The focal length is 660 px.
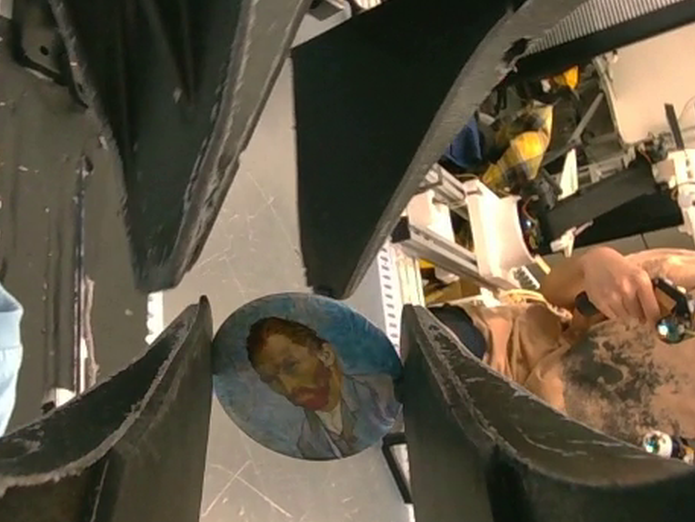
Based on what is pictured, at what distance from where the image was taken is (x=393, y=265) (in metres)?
0.773

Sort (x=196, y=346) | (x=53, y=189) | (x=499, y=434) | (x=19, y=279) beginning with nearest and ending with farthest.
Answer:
(x=499, y=434) < (x=196, y=346) < (x=19, y=279) < (x=53, y=189)

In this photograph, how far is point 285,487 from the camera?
50.3 centimetres

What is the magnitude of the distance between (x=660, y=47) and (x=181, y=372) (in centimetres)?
413.5

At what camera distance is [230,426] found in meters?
0.460

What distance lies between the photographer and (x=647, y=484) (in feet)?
0.126

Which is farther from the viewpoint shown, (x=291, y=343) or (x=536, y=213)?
(x=536, y=213)

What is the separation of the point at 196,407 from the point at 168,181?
53 millimetres

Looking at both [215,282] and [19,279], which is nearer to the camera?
[19,279]

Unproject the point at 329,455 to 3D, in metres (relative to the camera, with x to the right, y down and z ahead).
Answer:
(-0.004, 0.041, 0.141)

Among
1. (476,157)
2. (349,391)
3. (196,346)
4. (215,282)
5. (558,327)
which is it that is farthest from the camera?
(476,157)

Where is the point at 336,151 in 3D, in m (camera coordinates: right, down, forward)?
(-0.003, -0.030, 0.177)

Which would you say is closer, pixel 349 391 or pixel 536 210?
pixel 349 391

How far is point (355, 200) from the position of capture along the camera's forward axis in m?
0.172

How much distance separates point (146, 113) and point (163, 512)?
0.278ft

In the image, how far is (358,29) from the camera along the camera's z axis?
0.576ft

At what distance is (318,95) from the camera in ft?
0.597

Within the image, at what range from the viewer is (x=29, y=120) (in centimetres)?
36.6

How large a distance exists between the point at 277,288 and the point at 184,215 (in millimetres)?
432

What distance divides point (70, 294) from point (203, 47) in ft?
0.932

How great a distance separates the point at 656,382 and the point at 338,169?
0.953 metres

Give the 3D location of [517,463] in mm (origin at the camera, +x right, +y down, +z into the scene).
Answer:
(16, 19, 64)

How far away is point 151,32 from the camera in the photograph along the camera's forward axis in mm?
129
